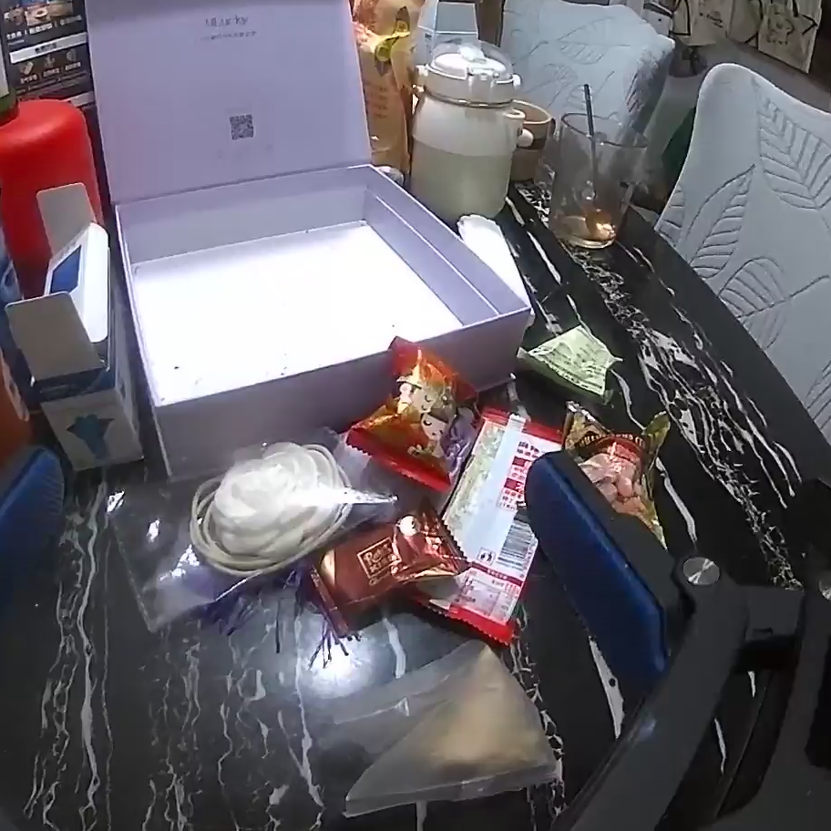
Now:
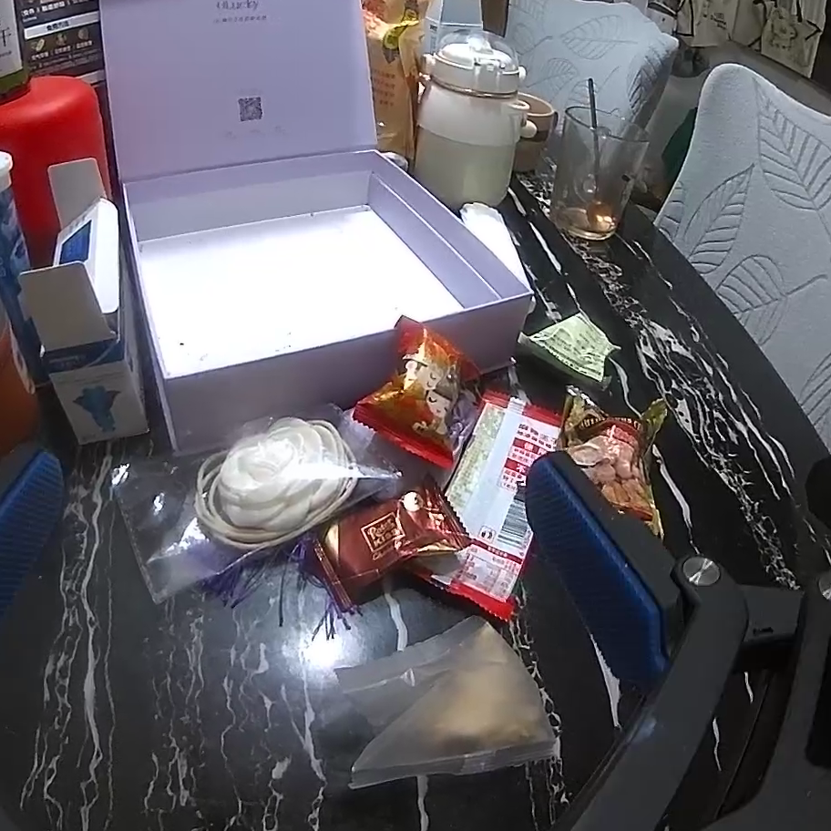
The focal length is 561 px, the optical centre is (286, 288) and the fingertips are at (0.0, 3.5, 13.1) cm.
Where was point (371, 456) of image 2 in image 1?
[366, 480]
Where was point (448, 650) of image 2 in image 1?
[445, 677]
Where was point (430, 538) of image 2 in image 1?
[427, 563]
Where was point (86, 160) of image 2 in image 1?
[74, 185]
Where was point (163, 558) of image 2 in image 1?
[158, 585]
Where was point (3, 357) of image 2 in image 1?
out of view
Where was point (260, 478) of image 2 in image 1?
[254, 505]
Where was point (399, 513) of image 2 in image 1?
[396, 538]
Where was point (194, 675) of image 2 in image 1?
[190, 702]
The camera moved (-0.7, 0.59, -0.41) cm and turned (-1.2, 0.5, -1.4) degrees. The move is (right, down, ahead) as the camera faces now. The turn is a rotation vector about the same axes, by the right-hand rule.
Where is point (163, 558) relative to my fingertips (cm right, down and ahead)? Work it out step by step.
In image 1: (158, 585)
Lens distortion: too large to triangulate
Depth ≈ 22.9 cm
Right of the camera ≈ -5.6 cm
Down from the camera ≈ 12.2 cm
Offset = (right, down, depth) − fingertips = (-5.6, 12.2, 22.9) − (0.0, 3.5, 13.1) = (-5.6, 8.7, 9.8) cm
Is that point where the fingertips would close? no
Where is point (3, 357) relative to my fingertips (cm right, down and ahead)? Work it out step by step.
In image 1: out of view, so can't triangulate
Depth ≈ 25.2 cm
Right of the camera ≈ -14.1 cm
Down from the camera ≈ 3.5 cm
Offset = (right, down, depth) − fingertips = (-14.1, 3.5, 25.2) − (0.0, 3.5, 13.1) = (-14.1, 0.0, 12.1) cm
Is that point where the fingertips would close? no
